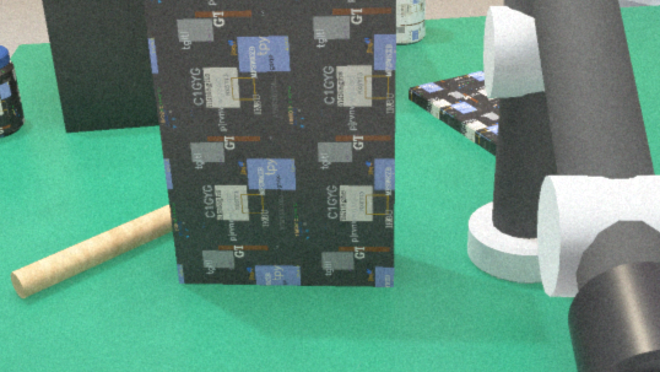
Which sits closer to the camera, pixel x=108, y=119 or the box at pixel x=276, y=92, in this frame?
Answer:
The box at pixel x=276, y=92.
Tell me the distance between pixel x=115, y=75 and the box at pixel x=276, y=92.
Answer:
16.4 inches.
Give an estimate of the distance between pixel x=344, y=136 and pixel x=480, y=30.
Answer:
27.6 inches.
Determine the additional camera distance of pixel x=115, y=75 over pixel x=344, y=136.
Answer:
13.4 inches.
